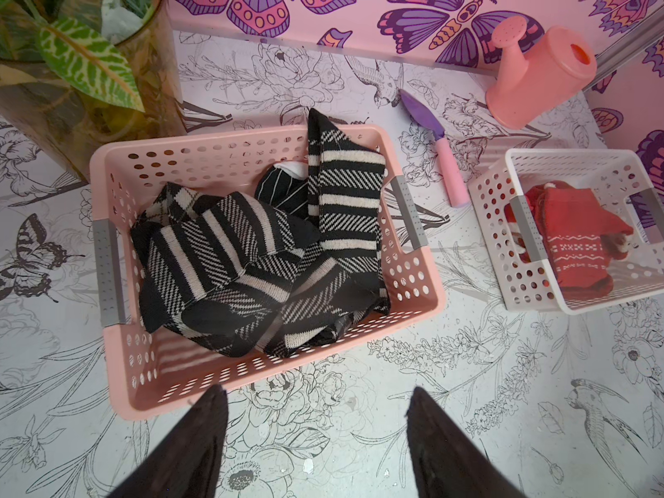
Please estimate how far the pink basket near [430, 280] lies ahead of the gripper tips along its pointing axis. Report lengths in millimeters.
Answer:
179 millimeters.
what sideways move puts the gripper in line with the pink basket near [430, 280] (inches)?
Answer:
Right by 4.6 inches.
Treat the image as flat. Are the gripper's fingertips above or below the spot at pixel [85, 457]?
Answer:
Above.
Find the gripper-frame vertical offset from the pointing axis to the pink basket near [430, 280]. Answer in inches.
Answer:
Down by 2.9 inches.
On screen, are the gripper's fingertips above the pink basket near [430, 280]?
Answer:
No.
